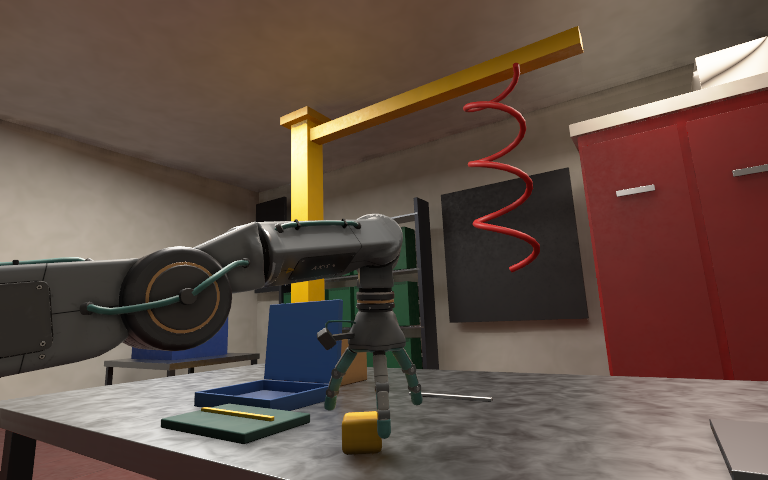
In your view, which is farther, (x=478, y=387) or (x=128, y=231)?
(x=128, y=231)

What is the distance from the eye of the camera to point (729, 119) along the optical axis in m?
3.216

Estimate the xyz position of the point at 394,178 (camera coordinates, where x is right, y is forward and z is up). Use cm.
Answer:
(17.9, 700.0, 104.7)

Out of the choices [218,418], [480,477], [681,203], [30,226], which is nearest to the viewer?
[480,477]

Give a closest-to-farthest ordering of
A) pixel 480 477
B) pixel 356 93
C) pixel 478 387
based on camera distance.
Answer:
pixel 480 477 → pixel 478 387 → pixel 356 93

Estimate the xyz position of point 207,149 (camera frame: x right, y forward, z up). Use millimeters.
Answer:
(-2856, 6651, 1464)

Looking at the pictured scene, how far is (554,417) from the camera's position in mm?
780

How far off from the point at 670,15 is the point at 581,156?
1.735 m

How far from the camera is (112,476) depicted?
2.851m

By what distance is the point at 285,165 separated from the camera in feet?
24.492

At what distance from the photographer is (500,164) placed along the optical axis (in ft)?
10.157

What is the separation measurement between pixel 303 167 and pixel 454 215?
7.952 feet

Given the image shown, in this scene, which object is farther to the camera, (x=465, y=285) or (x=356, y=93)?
(x=465, y=285)

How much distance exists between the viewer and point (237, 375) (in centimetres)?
162.8

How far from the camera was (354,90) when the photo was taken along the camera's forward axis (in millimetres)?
5118

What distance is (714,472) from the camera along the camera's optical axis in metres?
0.493

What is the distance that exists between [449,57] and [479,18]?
0.623 m

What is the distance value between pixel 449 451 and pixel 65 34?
16.835ft

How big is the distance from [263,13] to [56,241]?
14.894ft

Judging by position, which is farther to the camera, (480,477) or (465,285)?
(465,285)

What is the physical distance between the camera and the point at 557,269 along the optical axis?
202.91 inches

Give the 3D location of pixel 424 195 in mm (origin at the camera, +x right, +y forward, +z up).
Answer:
(653, 6627, 717)

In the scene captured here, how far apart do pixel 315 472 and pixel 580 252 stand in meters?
5.360
